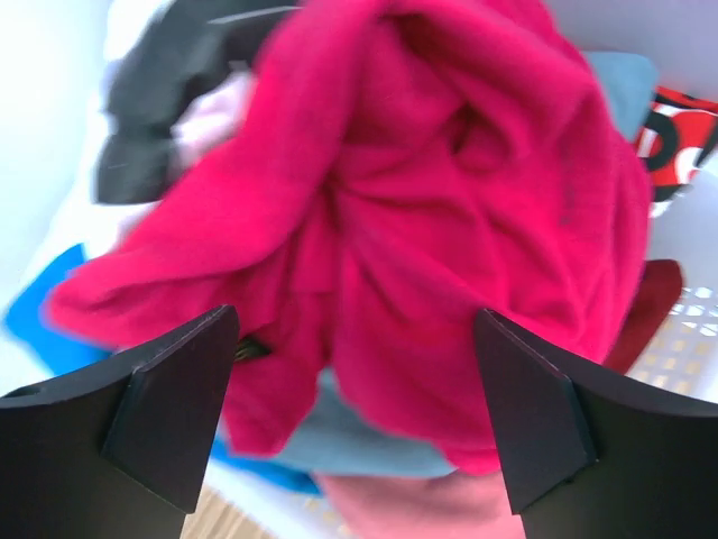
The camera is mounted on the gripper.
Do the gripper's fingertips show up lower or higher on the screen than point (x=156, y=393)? The gripper's fingertips are higher in the image.
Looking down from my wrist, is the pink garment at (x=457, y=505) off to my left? no
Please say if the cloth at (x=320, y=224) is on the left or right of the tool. Left.
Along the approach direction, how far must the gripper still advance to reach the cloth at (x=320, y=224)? 28 mm or so.
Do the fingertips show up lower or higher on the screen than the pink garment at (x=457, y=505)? The fingertips are higher in the frame.
